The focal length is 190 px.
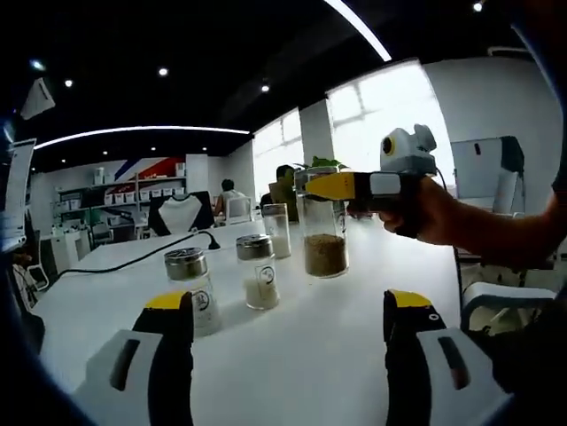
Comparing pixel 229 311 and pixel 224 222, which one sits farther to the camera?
pixel 224 222

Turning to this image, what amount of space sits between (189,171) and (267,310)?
5.226 m

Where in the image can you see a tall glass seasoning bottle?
(324, 226)

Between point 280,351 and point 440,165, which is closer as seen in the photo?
point 280,351

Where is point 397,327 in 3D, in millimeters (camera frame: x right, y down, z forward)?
(49, 52, 62)

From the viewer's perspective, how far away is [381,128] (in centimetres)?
213.2

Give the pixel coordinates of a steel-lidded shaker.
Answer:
(190, 288)

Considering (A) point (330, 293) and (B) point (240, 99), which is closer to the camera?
(A) point (330, 293)

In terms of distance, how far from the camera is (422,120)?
66.38 inches

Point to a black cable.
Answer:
[135,261]

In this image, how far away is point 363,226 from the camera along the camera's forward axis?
69.3 cm

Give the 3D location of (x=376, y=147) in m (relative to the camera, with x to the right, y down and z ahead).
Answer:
(1.176, -0.877, 2.244)

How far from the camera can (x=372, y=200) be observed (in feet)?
0.572

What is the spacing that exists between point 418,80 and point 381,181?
273.0 cm

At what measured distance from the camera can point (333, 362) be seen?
0.108 meters

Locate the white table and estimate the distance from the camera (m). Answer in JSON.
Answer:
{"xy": [337, 337], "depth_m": 0.140}

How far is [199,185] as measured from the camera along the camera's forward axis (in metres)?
4.644

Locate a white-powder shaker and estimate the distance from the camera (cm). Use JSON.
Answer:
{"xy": [259, 271], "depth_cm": 20.0}

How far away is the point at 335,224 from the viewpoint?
188 millimetres

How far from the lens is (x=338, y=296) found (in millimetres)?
217

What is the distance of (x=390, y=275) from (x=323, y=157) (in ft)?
9.146

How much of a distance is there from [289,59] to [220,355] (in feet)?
9.877
